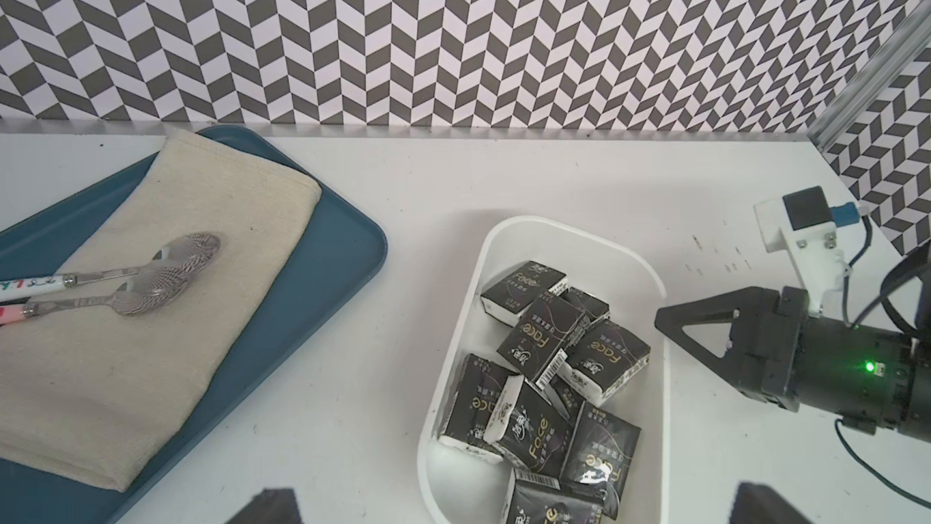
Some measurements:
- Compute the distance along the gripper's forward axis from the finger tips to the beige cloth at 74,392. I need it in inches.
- 6.4in
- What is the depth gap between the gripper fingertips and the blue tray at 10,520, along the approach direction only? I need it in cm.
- 10.7cm
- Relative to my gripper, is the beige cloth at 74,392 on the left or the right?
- left
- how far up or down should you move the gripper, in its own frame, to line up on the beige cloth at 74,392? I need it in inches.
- 5.6in down
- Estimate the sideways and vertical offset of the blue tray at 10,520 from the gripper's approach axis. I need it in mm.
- 280mm left, 183mm down
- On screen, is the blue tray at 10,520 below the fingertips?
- yes
